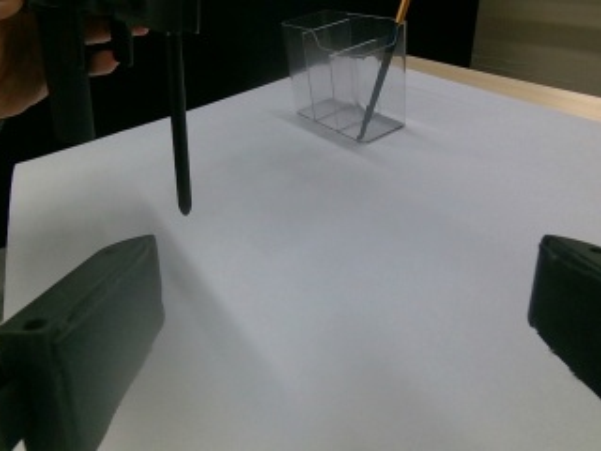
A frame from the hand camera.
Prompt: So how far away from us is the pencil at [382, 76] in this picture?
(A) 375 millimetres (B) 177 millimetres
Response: (A)

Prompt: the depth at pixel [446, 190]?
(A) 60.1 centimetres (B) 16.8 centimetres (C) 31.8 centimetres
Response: (C)

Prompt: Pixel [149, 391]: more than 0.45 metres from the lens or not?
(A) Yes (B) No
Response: (B)

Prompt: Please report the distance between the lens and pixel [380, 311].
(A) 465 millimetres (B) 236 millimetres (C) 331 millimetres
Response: (B)

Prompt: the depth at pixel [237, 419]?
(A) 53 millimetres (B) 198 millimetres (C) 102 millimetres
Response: (B)

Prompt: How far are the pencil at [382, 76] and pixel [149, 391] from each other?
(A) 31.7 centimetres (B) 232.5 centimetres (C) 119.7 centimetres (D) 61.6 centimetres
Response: (A)

